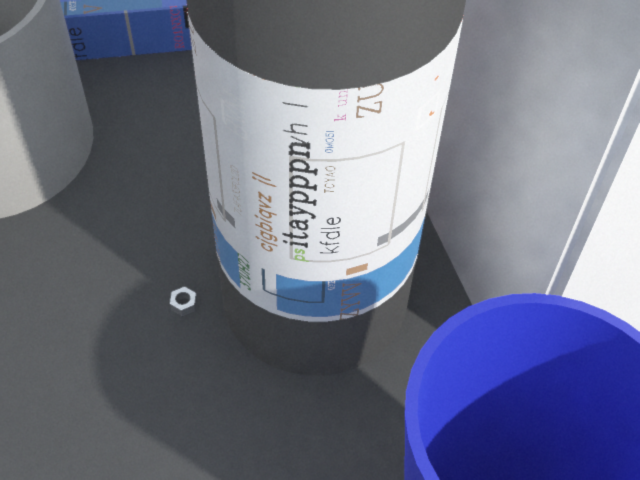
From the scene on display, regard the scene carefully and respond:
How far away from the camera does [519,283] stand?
309 mm

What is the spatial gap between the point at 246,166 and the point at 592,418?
123 millimetres

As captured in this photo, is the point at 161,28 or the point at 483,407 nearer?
the point at 483,407

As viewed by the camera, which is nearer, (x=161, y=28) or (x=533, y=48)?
(x=533, y=48)

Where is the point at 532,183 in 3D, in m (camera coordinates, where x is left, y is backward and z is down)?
(-0.068, -0.281, -0.018)

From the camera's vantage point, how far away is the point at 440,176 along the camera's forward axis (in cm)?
36.1

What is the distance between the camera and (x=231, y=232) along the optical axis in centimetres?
28.7

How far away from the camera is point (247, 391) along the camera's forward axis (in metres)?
0.334

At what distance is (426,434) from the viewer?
0.830 feet

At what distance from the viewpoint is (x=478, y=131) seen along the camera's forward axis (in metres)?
0.313

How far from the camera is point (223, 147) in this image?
254mm

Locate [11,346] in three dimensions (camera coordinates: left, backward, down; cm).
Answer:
(12.1, -34.3, 4.2)

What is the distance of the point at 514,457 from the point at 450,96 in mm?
133

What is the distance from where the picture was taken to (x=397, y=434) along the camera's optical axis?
32.5 centimetres

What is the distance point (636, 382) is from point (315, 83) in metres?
0.115

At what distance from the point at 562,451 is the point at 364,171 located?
0.108m

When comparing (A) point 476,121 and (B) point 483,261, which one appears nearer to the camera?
(A) point 476,121
